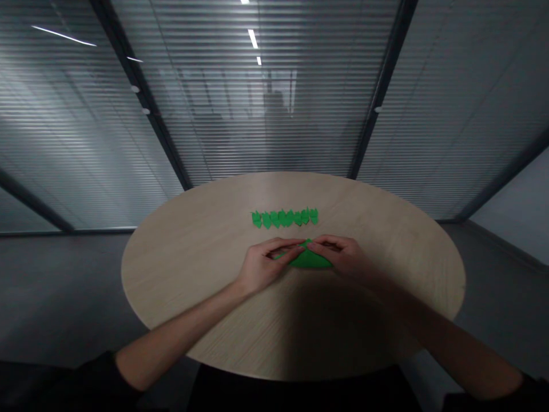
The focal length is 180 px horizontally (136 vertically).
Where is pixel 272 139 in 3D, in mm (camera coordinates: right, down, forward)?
(-15, -971, 1967)

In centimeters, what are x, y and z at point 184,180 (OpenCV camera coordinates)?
(-58.0, -22.1, 117.6)

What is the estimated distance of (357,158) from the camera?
1.070 metres

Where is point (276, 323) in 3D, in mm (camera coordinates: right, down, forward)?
(4, 246, 281)

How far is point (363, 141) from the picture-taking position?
1011mm

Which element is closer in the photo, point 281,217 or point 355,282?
point 355,282

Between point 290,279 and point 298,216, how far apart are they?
236 mm

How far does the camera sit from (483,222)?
142.8cm

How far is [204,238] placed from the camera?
459 mm

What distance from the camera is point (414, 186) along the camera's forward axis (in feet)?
4.227

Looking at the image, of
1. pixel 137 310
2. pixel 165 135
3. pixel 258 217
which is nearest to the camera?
pixel 137 310

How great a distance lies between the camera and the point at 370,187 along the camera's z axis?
0.724 m

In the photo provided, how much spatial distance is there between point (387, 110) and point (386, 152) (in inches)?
11.75

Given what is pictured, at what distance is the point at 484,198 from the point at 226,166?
7.243 ft

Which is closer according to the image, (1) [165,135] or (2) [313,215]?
(2) [313,215]

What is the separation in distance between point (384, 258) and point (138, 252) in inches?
22.12

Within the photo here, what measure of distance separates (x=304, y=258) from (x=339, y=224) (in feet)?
0.786

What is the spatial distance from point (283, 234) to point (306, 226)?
0.242 feet

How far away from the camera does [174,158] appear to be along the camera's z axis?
106.9 cm

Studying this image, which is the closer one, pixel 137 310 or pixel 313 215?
pixel 137 310

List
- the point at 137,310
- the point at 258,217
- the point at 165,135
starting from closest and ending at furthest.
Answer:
the point at 137,310 → the point at 258,217 → the point at 165,135

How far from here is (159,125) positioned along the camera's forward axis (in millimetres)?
936

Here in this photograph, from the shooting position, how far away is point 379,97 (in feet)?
2.756
